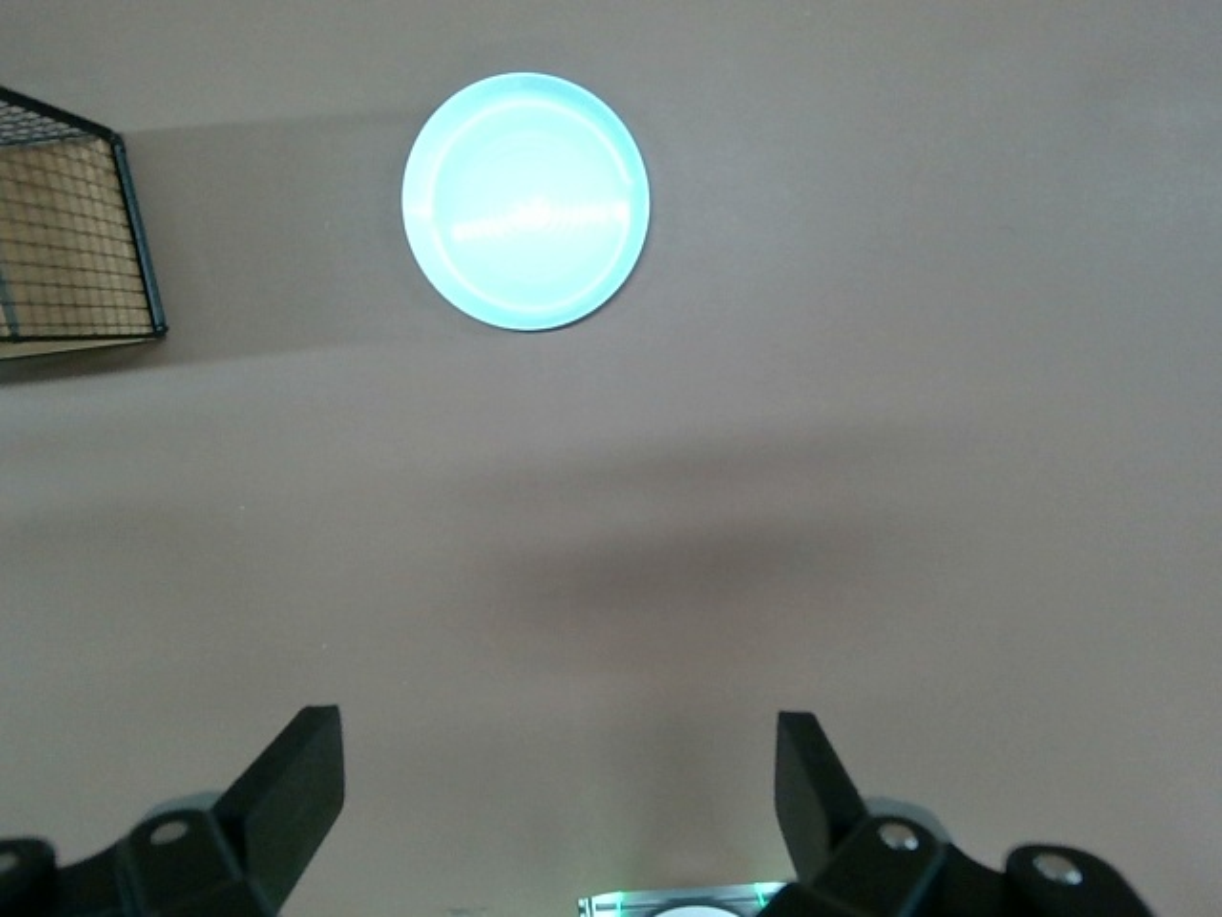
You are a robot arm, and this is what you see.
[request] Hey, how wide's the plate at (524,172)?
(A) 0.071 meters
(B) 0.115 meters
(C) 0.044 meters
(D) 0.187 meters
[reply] (D)
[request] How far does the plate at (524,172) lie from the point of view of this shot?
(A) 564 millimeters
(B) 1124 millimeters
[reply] (A)
